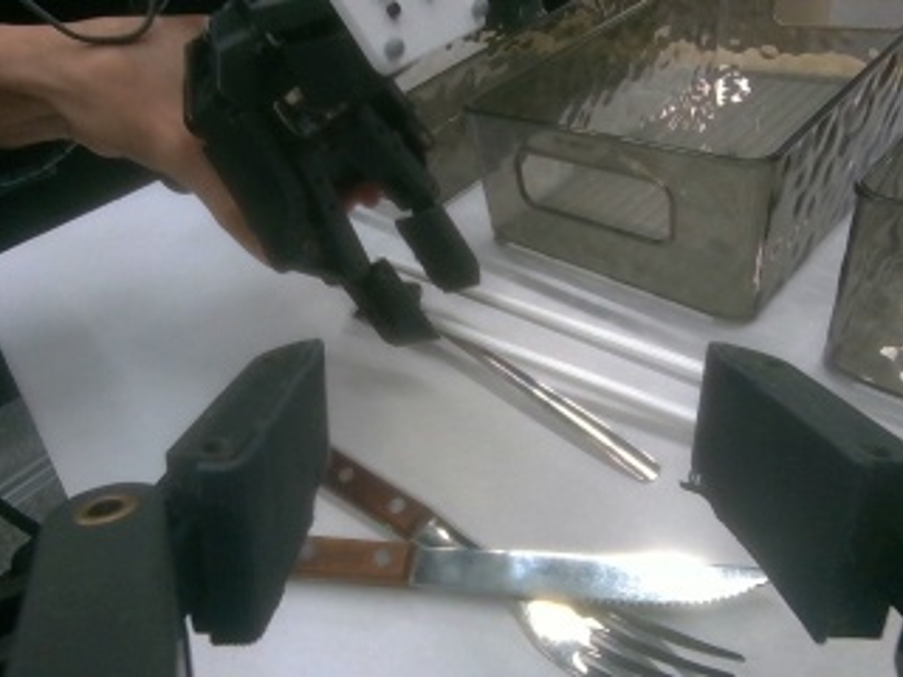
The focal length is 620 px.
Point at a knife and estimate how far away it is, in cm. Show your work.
Location: (520, 574)
Opposite edges: (530, 596), (532, 551)
Size in pixels = √((532 − 530)² + (596 − 551)²) = 45 px
Physical size ≈ 1.3 cm
Depth = focal length × physical size ÷ size in pixels = 620 × 1.3 ÷ 45 = 17.9 cm
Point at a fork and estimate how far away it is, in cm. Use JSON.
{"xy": [599, 641], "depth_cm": 17.6}
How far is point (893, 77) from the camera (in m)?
0.26
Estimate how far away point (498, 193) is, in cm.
32.1
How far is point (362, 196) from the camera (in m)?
0.27
